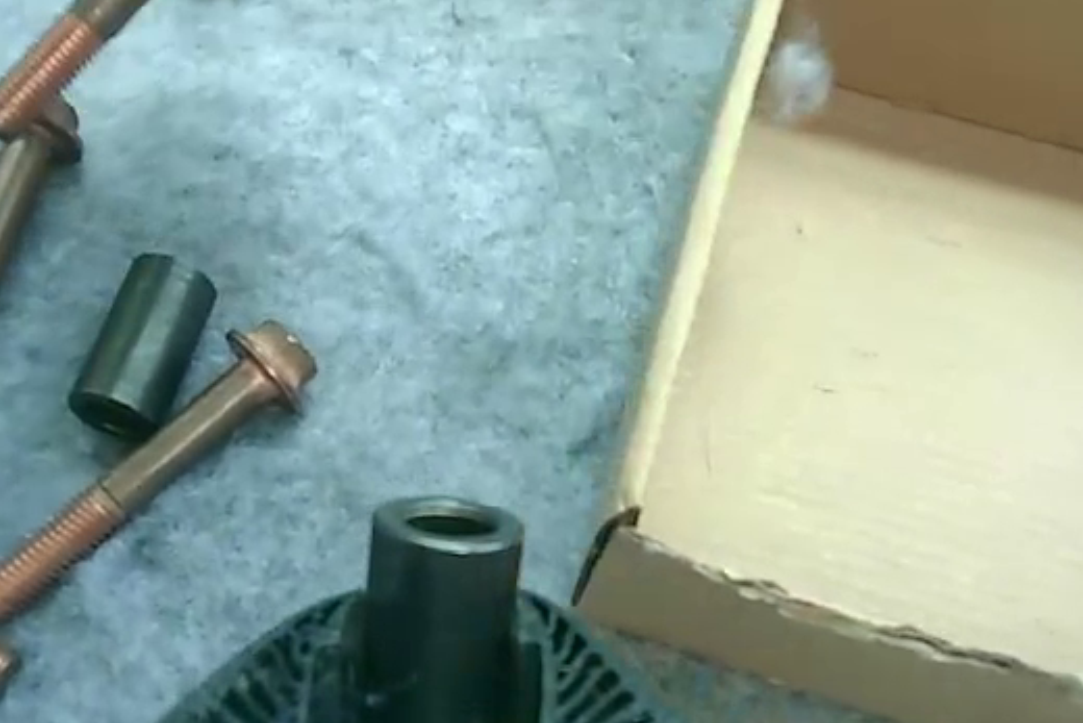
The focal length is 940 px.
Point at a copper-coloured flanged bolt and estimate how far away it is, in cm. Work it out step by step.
Position in the image: (271, 376)
Edge pixels: (24, 611), (296, 338)
Span in pixels = √((296 - 24)² + (611 - 338)²) = 385 px
Real span ≈ 7.0 cm
Distance = focal length × real span / span in pixels = 940 × 7.0 / 385 = 17.1 cm
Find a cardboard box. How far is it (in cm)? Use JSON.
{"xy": [867, 513], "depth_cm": 18.5}
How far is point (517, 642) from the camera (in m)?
0.113
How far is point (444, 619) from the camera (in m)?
0.109
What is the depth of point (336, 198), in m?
0.215
